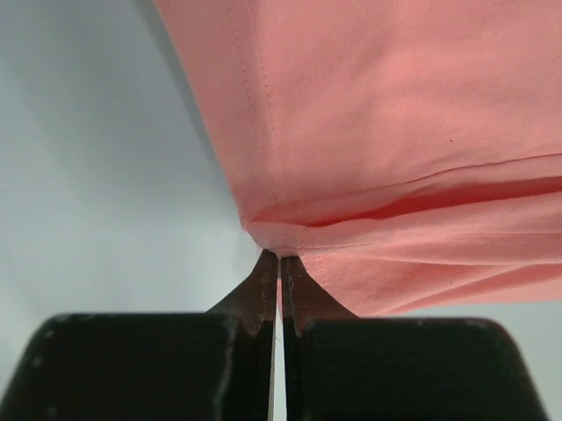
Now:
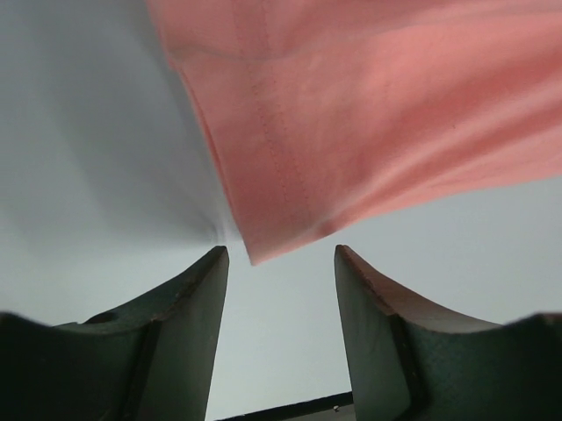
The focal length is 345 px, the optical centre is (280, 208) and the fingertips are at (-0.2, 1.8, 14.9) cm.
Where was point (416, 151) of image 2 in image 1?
[420, 294]
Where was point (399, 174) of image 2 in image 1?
[407, 303]
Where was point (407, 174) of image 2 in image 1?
[414, 303]
